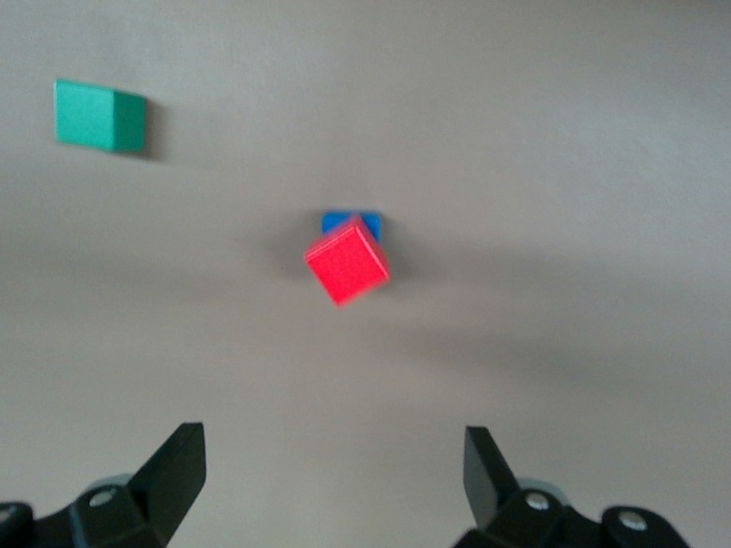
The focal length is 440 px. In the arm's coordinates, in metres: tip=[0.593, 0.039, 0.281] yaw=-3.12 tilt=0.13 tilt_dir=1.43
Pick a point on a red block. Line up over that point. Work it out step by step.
Red block: at (346, 259)
Going straight down, the gripper lands at: (357, 293)
Offset right in the image ≈ -0.008 m
Offset up in the image ≈ 0.027 m
Image right, in the arm's axes = (cos(yaw), sin(yaw)) = (cos(-3.12), sin(-3.12)) = (-1.000, -0.022)
Image up, in the arm's axes = (-sin(yaw), cos(yaw)) = (0.022, -1.000)
Move = offset right * image right + offset up * image up = -0.008 * (-1.000, -0.022) + 0.027 * (0.022, -1.000) = (0.009, -0.027) m
Target = tip + move = (0.593, 0.039) + (0.009, -0.027) = (0.602, 0.012) m
Distance to move = sqrt(0.009^2 + (-0.027)^2) = 0.028 m
Lined up before the move (within 0.02 m)? 0.028 >= 0.02, so no
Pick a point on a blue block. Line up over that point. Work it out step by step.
Blue block: at (334, 219)
Going straight down, the gripper lands at: (357, 293)
Offset right in the image ≈ -0.022 m
Offset up in the image ≈ 0.051 m
Image right, in the arm's axes = (cos(yaw), sin(yaw)) = (cos(-3.12), sin(-3.12)) = (-1.000, -0.022)
Image up, in the arm's axes = (-sin(yaw), cos(yaw)) = (0.022, -1.000)
Move = offset right * image right + offset up * image up = -0.022 * (-1.000, -0.022) + 0.051 * (0.022, -1.000) = (0.023, -0.051) m
Target = tip + move = (0.593, 0.039) + (0.023, -0.051) = (0.616, -0.012) m
Distance to move = sqrt(0.023^2 + (-0.051)^2) = 0.056 m
Lined up before the move (within 0.02 m)? 0.056 >= 0.02, so no
